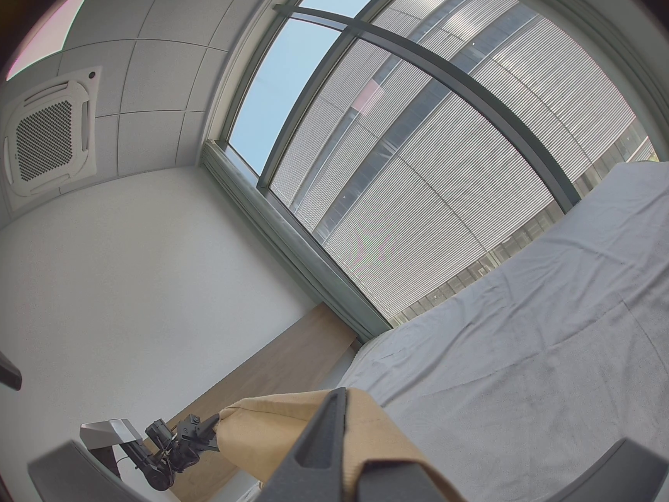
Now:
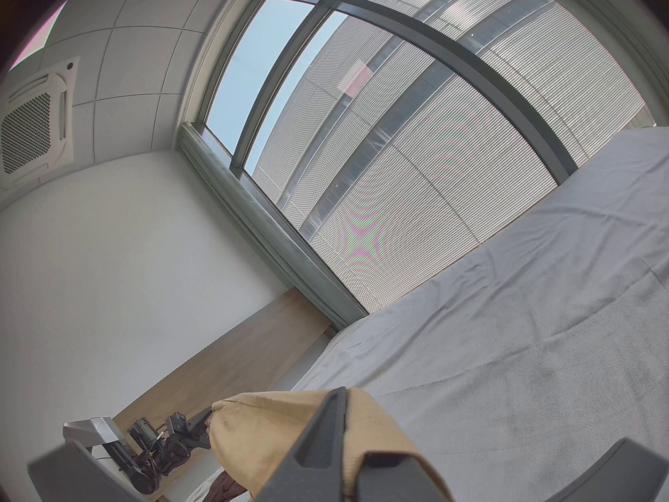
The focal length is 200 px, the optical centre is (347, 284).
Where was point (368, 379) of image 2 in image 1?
[410, 385]
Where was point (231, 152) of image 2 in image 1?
[257, 173]
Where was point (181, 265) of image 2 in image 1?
[215, 281]
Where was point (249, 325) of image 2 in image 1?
[284, 338]
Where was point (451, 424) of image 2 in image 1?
[490, 406]
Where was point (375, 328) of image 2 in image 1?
[405, 340]
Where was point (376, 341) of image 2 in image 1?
[410, 352]
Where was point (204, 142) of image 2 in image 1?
[229, 160]
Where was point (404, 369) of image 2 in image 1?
[444, 374]
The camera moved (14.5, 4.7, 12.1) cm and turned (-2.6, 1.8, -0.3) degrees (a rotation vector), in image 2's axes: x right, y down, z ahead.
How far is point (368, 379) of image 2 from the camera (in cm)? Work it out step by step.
In image 1: (410, 385)
Lens distortion: too large to triangulate
Depth ≈ 54.9 cm
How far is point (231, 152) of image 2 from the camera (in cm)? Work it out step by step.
In image 1: (257, 173)
Lens distortion: too large to triangulate
Depth ≈ 148.5 cm
